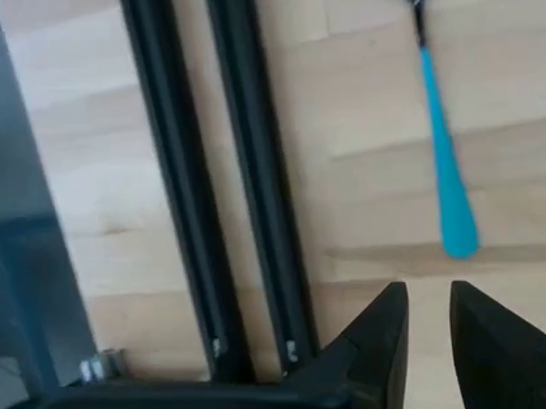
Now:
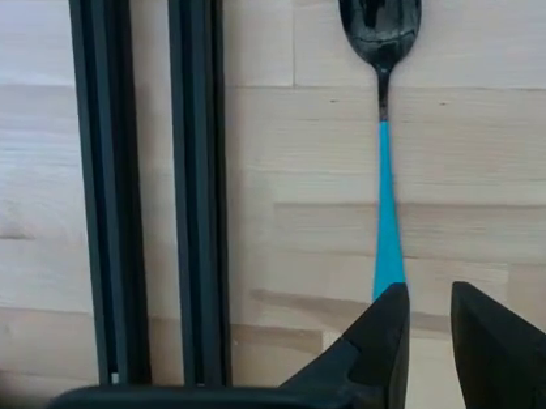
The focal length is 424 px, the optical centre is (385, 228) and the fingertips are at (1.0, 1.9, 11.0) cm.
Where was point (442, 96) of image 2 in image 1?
[484, 8]
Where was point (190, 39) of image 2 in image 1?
[226, 11]
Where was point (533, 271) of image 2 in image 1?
out of view
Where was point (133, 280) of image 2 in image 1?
[217, 255]
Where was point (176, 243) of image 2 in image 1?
[248, 214]
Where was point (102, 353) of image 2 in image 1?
[202, 325]
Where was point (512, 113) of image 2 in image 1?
out of view
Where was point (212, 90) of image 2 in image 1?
[255, 58]
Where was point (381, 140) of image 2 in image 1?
[425, 72]
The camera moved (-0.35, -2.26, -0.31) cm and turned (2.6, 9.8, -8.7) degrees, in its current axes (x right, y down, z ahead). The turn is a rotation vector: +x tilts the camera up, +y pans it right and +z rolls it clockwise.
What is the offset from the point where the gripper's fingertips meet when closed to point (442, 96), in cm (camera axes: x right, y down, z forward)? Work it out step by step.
Same point in image 1: (484, 8)
Lens distortion: small
With the camera's turn undone = (484, 8) rotated by (-2.6, -9.8, 8.7) degrees = (438, 49)
Disparity in y = 49 - 96 = -47 px
Pixels from centre = 49 - 228 = -179 px
Depth = (focal length · move down - pixels from centre · move ahead) / disparity = (424 · (-2.26) - (-179) · (-0.31)) / (-47) = (-958.24 - 55.49) / (-47) = -1013.73 / (-47) = 21.6 cm
Right of the camera = (x - centre x) · depth / focal length = (442 - 385) · 21.6 / 424 = 2.9 cm
Down from the camera = (y - centre y) · depth / focal length = (96 - 228) · 21.6 / 424 = -6.7 cm
From the fingertips = (right, down, depth) - fingertips = (2.9, -6.7, 21.6) - (1.0, 1.9, 11.0) = (1.9, -8.6, 10.6) cm
Is that point where the fingertips would close? no
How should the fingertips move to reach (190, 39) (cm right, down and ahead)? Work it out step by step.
Same point in image 1: (226, 11)
Lens distortion: small
With the camera's turn undone = (226, 11) rotated by (-2.6, -9.8, 8.7) degrees = (179, -9)
Disparity in y = -9 - 39 = -48 px
Pixels from centre = -9 - 228 = -237 px
Depth = (focal length · move down - pixels from centre · move ahead) / disparity = (424 · (-2.26) - (-237) · (-0.31)) / (-48) = (-958.24 - 73.47) / (-48) = -1031.71 / (-48) = 21.5 cm
Right of the camera ≈ -10.0 cm
Down from the camera ≈ -9.7 cm
From the fingertips = (right, down, depth) - fingertips = (-10.0, -9.7, 21.5) - (1.0, 1.9, 11.0) = (-11.0, -11.6, 10.5) cm
Is that point where the fingertips would close? no
